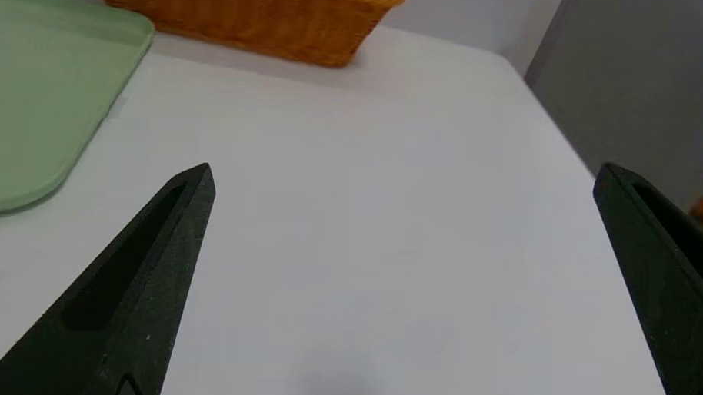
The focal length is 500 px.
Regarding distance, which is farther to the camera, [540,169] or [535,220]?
[540,169]

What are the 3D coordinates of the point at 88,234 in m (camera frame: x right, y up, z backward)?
(-0.134, -0.019, -0.256)

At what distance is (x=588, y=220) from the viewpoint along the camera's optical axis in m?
0.383

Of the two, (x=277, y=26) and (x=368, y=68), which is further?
(x=368, y=68)

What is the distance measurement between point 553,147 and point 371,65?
0.196 meters

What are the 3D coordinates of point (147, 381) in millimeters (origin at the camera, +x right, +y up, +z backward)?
(-34, -31, -82)

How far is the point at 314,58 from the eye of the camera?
0.473 metres

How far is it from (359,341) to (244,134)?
182mm

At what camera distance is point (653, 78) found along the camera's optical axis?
0.789 m

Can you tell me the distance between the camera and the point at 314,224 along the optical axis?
0.304 metres

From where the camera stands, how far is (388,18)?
614 mm

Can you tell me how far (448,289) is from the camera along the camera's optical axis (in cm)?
28.8

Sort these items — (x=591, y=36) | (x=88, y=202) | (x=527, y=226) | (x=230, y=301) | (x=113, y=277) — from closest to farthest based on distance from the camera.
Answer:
(x=113, y=277) → (x=230, y=301) → (x=88, y=202) → (x=527, y=226) → (x=591, y=36)

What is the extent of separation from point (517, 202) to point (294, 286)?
0.655 feet

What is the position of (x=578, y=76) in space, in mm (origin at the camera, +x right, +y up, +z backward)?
(362, 194, -790)

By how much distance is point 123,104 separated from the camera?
0.351m

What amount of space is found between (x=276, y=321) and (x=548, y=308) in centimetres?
16.3

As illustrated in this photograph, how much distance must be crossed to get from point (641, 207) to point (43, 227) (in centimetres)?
26.4

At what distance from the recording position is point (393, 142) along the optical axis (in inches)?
15.80

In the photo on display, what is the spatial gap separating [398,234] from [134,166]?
0.548 ft

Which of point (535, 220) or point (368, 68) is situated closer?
point (535, 220)

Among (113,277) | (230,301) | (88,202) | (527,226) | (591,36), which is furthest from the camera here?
(591,36)

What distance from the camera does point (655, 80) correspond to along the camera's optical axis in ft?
2.596
